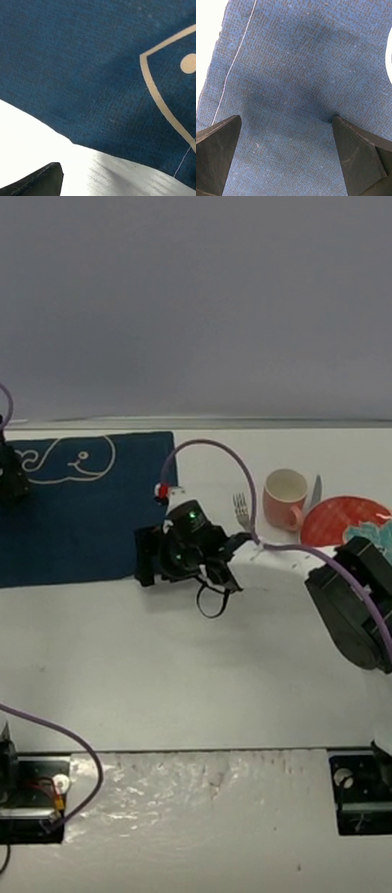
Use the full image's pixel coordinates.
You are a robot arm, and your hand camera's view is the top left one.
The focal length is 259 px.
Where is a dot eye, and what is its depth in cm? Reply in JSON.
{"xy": [190, 61], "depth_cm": 14.7}
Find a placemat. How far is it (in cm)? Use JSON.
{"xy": [52, 42], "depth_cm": 17.8}
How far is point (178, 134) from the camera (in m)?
0.15
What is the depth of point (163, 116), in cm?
15.6
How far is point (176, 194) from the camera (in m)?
0.16
